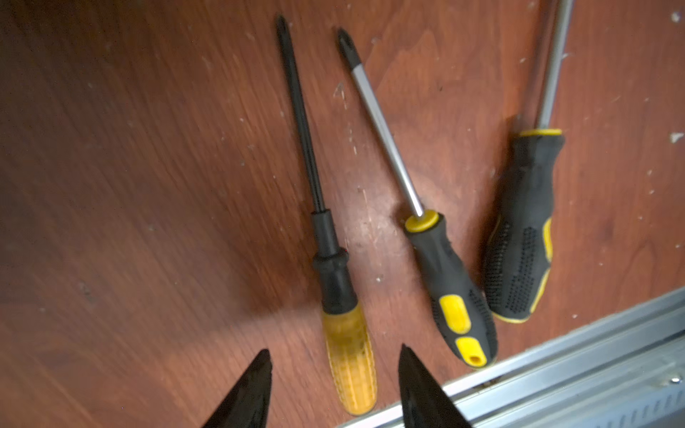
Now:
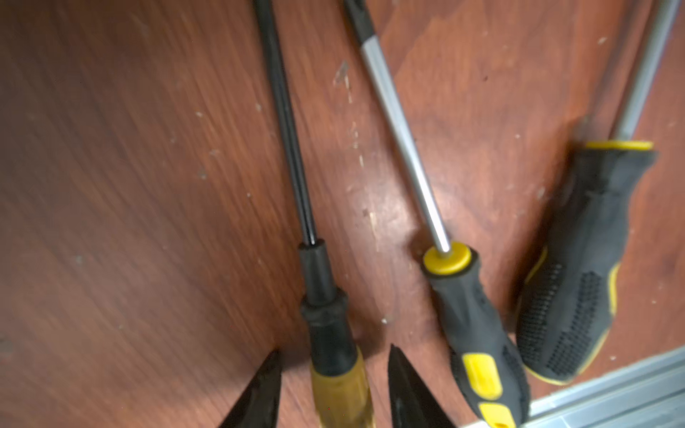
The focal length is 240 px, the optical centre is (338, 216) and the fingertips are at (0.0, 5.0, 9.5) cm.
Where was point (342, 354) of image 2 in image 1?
[346, 297]
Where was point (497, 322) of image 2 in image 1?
[464, 271]
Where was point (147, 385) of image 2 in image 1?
[191, 334]
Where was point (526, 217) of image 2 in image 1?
[483, 191]
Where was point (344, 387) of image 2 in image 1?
[348, 322]
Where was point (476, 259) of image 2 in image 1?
[441, 219]
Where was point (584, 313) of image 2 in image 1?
[527, 258]
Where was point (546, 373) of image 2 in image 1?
[506, 313]
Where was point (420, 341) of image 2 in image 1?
[408, 298]
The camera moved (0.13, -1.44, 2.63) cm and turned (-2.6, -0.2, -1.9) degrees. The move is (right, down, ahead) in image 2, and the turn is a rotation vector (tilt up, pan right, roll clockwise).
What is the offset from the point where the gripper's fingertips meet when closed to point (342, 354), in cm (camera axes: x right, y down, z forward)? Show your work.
In image 1: (346, 297)
Lens distortion: small
With the camera's turn undone = (346, 297) rotated by (2.6, 0.2, 1.9) degrees = (344, 285)
Parallax in y = 285 - 354 = -69 px
Pixels from centre = 285 - 216 = 69 px
Depth = (focal length * move down - pixels from centre * move ahead) / parallax = (240 * (-1.44) - 69 * 2.63) / (-69) = (-345.6 - 181.47) / (-69) = -527.07 / (-69) = 7.6 cm
Right of the camera: about 0.1 cm
Down from the camera: about 4.1 cm
Offset = (right, down, depth) - fingertips = (0.1, 4.1, 7.6) - (0.0, 5.0, 9.5) = (0.1, -0.9, -1.9) cm
Between the fingers? maybe
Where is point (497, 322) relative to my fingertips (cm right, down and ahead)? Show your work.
In image 1: (464, 271)
Lens distortion: small
With the camera's turn undone = (464, 271) rotated by (2.6, 0.2, 1.9) degrees = (462, 264)
Parallax in y = 264 - 322 = -58 px
Pixels from centre = 264 - 216 = 48 px
Depth = (focal length * move down - pixels from centre * move ahead) / parallax = (240 * (-1.44) - 48 * 2.63) / (-58) = (-345.6 - 126.24) / (-58) = -471.84 / (-58) = 8.1 cm
Right of the camera: about 5.4 cm
Down from the camera: about 3.4 cm
Offset = (right, down, depth) - fingertips = (5.4, 3.4, 8.1) - (0.0, 5.0, 9.5) = (5.4, -1.6, -1.4) cm
Between the fingers? no
